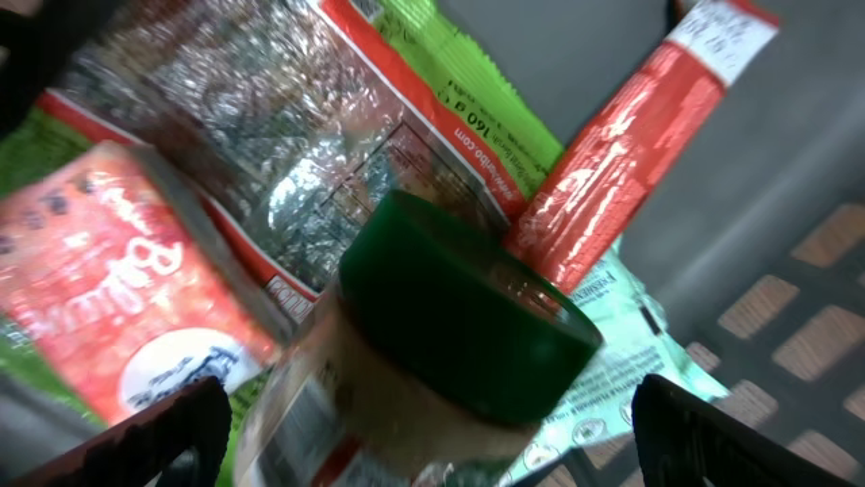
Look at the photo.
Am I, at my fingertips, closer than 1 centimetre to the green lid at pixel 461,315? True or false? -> false
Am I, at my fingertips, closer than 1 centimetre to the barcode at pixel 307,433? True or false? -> false
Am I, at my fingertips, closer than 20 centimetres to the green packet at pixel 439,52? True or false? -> true
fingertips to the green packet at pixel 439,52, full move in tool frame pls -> 0.3 centimetres right, 6.6 centimetres up and 8.1 centimetres forward
